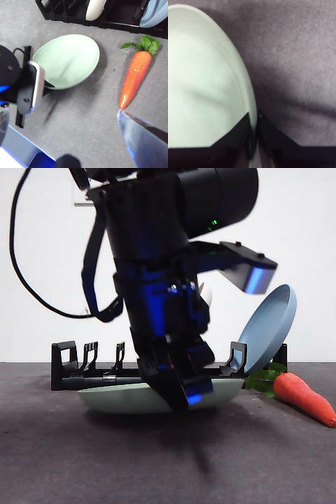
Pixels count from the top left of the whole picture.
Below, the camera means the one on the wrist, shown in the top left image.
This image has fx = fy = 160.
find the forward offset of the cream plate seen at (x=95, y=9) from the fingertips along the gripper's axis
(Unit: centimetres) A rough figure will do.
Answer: 31 cm
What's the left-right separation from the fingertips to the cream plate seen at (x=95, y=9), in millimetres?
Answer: right by 76 mm
